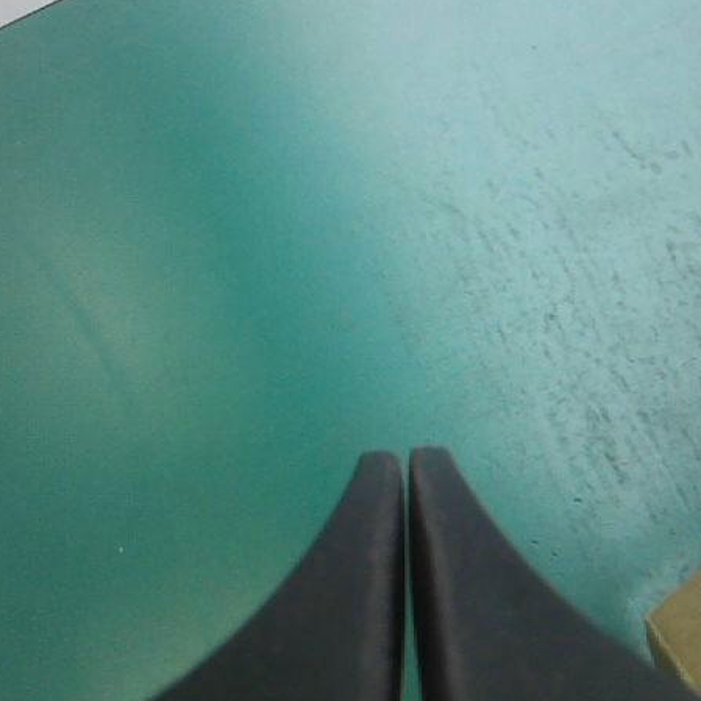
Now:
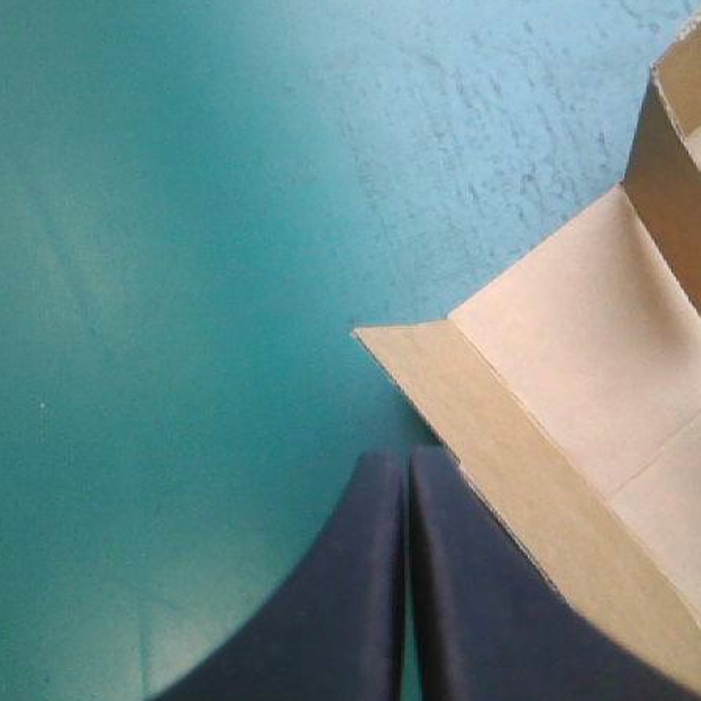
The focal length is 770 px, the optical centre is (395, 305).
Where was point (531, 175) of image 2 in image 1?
[553, 314]
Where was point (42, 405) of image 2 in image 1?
[116, 555]
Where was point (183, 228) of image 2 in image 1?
[234, 379]
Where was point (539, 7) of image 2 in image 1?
[548, 152]
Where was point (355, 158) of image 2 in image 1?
[388, 304]
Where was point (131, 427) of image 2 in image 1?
[199, 573]
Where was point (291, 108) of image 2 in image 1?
[325, 259]
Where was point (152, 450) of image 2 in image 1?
[220, 595]
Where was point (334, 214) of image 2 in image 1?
[373, 359]
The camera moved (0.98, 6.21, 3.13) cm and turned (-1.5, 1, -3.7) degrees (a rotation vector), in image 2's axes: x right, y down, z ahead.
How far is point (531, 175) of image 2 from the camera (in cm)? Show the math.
Same point in image 1: (553, 314)
Lens distortion: small
With the camera's turn undone = (553, 314) rotated by (1.5, -1, 3.7) degrees = (539, 304)
Disparity in y = 304 − 175 = 129 px
Pixels from centre = 304 − 305 = -1 px
Depth = (focal length × move down − pixels from centre × move ahead) / disparity = (770 × 6.21 − (-1) × 3.13) / 129 = (4781.7 − (-3.13)) / 129 = 4784.83 / 129 = 37.1 cm
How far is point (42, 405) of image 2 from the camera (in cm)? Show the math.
Same point in image 1: (116, 555)
Lens distortion: small
With the camera's turn undone = (116, 555) rotated by (1.5, -1, 3.7) degrees = (88, 516)
Disparity in y = 516 − 405 = 111 px
Pixels from centre = 516 − 305 = 211 px
Depth = (focal length × move down − pixels from centre × move ahead) / disparity = (770 × 6.21 − 211 × 3.13) / 111 = (4781.7 − 660.43) / 111 = 4121.27 / 111 = 37.1 cm
